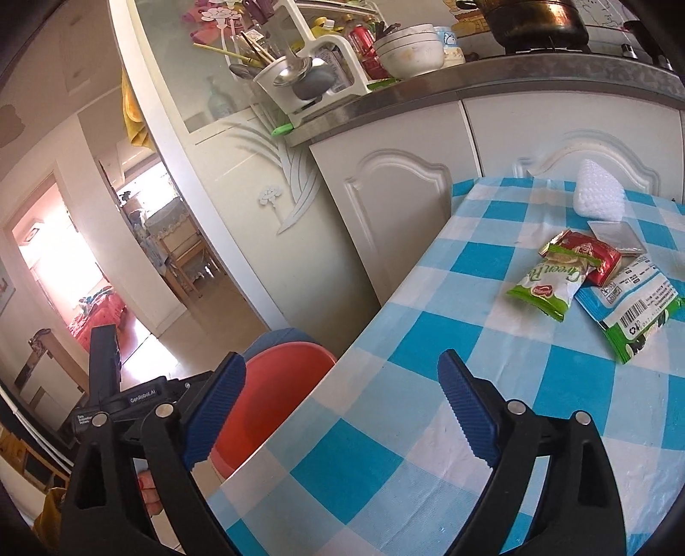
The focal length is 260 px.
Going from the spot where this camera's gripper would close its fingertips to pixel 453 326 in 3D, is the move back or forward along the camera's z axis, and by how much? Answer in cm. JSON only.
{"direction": "forward", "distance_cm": 6.4}

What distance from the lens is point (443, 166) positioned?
42.9 cm

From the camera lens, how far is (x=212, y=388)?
82mm

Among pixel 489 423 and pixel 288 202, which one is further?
pixel 288 202

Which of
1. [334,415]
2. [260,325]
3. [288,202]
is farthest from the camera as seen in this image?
[260,325]

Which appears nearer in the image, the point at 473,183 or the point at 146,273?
the point at 473,183

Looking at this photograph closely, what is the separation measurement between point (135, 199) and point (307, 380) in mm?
4244

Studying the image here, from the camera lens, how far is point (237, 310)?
5.817ft

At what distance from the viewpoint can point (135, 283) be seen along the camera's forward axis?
1820 millimetres

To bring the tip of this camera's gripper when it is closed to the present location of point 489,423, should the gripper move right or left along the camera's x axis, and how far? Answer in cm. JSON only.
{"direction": "right", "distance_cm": 4.4}

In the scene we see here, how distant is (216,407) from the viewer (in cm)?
8.1

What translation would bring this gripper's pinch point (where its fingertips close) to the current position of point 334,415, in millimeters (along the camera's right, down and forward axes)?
(-8, 58, 44)

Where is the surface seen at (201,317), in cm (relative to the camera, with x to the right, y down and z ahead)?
(-119.9, 28.3, 196.3)

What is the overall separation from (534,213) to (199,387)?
0.36 m

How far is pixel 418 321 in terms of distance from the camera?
213mm

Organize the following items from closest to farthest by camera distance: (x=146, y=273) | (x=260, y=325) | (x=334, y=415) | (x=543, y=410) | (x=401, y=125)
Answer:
(x=543, y=410), (x=334, y=415), (x=401, y=125), (x=260, y=325), (x=146, y=273)

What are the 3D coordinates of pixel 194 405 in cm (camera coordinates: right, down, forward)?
(-5.1, 4.1, 7.2)

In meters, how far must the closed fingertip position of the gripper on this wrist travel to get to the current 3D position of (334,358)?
0.20

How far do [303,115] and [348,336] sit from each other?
28.37 inches

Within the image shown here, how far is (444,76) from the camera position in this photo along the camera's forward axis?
0.947 ft

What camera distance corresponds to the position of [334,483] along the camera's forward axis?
0.13m

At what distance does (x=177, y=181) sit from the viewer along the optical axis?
458 millimetres

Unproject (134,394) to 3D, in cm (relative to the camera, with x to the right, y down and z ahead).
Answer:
(-17.6, 9.3, 15.3)

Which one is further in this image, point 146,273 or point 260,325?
point 146,273

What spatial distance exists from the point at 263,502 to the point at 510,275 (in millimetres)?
272

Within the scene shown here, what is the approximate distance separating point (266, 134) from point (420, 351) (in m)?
0.66

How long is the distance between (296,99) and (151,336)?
8.847 ft
